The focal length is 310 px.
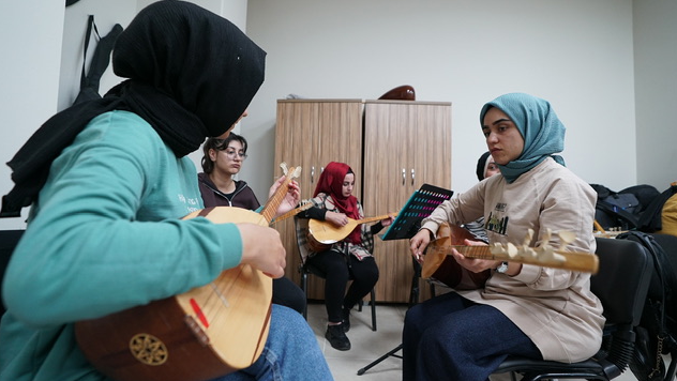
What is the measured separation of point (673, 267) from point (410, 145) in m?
2.02

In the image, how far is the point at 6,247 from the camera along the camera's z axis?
2.47 ft

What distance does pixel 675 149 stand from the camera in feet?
9.89

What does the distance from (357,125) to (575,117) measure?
252 centimetres

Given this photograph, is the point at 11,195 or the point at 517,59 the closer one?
the point at 11,195

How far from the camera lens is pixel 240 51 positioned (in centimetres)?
78

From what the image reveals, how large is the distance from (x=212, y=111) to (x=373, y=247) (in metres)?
2.31

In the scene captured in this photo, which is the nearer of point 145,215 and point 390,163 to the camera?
point 145,215

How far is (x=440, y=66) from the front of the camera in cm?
348

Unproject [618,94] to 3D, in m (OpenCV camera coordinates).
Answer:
(3.13, -1.07, 3.45)

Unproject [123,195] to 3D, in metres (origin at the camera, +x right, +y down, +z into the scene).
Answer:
(-0.31, 0.01, 0.45)

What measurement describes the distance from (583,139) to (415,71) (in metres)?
2.03

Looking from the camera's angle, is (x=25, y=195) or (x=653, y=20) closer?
(x=25, y=195)

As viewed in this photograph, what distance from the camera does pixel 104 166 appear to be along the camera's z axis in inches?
17.4

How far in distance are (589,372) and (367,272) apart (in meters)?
1.56

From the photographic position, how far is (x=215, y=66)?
727 millimetres

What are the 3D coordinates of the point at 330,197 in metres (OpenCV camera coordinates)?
(-0.07, 0.06, 2.68)

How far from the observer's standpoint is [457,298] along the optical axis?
1.33m

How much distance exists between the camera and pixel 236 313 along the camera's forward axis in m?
0.58

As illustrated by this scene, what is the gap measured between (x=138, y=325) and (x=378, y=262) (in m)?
2.68

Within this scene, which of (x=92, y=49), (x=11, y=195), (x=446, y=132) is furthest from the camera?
(x=446, y=132)

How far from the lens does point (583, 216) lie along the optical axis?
1.02 m

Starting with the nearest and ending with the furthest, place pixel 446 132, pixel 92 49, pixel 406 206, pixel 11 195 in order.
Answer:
pixel 11 195 < pixel 406 206 < pixel 92 49 < pixel 446 132
